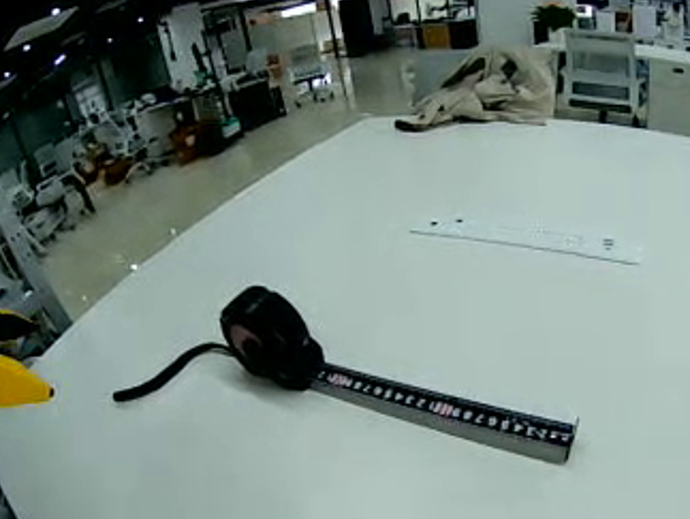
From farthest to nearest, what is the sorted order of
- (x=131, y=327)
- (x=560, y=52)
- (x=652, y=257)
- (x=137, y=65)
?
1. (x=137, y=65)
2. (x=560, y=52)
3. (x=131, y=327)
4. (x=652, y=257)

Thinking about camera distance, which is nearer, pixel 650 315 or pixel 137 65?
pixel 650 315

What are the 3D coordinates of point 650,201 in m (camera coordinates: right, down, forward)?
(0.442, -0.104, 0.555)

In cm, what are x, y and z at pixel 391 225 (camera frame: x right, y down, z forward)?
(6.5, -4.8, 63.2)

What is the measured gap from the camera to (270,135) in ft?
15.671

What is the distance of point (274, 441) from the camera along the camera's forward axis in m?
0.353

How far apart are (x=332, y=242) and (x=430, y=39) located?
6.133 meters

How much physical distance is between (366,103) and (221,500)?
16.446ft

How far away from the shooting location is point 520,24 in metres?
4.788

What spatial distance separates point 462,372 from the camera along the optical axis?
1.204 feet

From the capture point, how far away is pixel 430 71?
4.295 ft

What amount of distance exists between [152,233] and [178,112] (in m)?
2.580

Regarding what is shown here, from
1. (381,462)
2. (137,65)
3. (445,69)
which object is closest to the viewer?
(381,462)

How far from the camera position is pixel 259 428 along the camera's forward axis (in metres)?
0.370

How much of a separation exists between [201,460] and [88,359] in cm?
30.1

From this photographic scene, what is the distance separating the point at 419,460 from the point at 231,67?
629.8 cm

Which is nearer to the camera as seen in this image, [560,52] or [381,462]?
[381,462]

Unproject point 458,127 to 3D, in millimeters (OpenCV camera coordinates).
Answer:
(256, -321, 1019)

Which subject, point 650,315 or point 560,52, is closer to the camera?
point 650,315

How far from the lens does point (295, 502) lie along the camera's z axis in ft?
0.972

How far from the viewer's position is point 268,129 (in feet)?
16.659

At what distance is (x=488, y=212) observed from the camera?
0.609 meters

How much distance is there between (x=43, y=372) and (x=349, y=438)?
1.666 ft
